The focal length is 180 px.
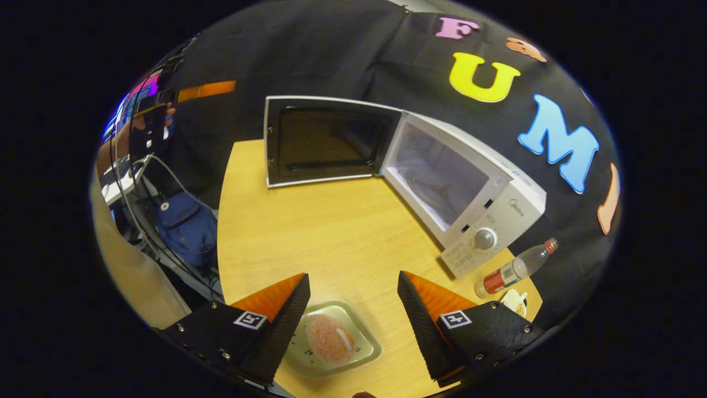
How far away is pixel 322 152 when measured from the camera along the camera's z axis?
16.19 inches

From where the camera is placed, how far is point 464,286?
0.309 meters

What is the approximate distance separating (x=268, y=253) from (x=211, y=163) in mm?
1054

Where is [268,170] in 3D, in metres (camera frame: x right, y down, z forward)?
(-0.195, -0.084, 0.367)

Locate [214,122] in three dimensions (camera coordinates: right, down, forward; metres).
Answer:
(-0.869, -0.568, 0.736)

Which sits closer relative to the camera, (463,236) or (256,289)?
(256,289)

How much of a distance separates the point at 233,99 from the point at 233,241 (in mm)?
1082

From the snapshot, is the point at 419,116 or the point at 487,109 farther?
the point at 487,109

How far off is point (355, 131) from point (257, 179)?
0.983 ft

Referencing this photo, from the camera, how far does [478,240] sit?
26.2cm

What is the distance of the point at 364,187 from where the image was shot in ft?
1.677

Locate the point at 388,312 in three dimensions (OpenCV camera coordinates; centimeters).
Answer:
(5.9, 21.2, 24.3)

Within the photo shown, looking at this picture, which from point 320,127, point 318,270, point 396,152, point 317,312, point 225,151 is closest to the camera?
point 317,312

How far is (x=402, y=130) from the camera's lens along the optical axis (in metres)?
0.418

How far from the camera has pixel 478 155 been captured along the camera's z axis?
0.843ft

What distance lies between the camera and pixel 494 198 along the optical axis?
23.9cm

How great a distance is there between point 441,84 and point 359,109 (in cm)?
61.5

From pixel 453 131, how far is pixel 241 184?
0.557 meters

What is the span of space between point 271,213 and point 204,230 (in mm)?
526

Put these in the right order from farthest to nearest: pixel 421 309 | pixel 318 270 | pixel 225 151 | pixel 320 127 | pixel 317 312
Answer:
pixel 225 151 → pixel 320 127 → pixel 318 270 → pixel 317 312 → pixel 421 309

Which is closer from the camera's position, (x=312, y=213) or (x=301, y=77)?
(x=312, y=213)

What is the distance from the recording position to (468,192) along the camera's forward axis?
0.352 meters

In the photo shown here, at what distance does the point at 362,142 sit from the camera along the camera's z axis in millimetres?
439
